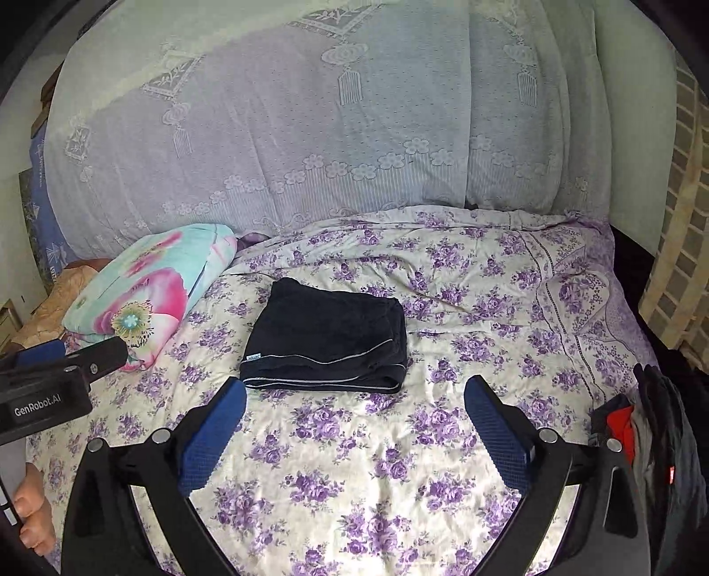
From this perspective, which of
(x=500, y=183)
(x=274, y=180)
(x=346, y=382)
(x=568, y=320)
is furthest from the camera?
(x=274, y=180)

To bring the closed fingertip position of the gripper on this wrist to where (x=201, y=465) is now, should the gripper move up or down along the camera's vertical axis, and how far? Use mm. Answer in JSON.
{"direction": "down", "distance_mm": 19}

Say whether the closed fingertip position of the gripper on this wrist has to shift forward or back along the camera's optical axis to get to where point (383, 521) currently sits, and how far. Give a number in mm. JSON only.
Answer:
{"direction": "forward", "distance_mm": 96}

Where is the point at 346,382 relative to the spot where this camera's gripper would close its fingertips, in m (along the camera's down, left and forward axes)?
(0.076, 0.015, 0.243)

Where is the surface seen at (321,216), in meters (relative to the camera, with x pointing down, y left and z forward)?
(-0.201, 0.081, 0.612)

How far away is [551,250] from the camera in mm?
446

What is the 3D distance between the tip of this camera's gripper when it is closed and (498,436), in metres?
0.07

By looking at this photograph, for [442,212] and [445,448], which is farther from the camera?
[442,212]

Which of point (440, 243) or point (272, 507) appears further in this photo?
point (440, 243)

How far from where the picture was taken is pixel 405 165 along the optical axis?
501 millimetres

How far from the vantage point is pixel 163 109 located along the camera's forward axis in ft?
1.44

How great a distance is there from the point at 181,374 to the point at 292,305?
0.798 ft

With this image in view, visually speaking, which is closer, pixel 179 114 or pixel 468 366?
pixel 468 366

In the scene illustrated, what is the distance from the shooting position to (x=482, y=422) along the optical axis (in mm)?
94

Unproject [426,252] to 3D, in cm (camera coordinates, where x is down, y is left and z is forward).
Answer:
(-9.6, -13.5, 51.1)

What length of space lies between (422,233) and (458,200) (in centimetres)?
12.5

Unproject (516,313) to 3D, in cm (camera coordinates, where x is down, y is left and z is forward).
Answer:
(2.2, -31.1, 46.5)

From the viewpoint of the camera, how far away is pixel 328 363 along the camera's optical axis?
0.39 m

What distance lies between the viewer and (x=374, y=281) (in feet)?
1.79

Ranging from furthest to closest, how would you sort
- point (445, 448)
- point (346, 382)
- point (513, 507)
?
1. point (346, 382)
2. point (445, 448)
3. point (513, 507)

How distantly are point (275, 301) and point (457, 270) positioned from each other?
35.4 centimetres

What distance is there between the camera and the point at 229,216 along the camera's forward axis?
25.39 inches

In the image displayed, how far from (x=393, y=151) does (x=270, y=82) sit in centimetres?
32.9

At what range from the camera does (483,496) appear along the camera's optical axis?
0.761 ft

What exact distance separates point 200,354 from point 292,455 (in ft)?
0.88

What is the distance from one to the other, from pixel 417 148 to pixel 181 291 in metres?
0.56

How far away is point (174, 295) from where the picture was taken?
18.10 inches
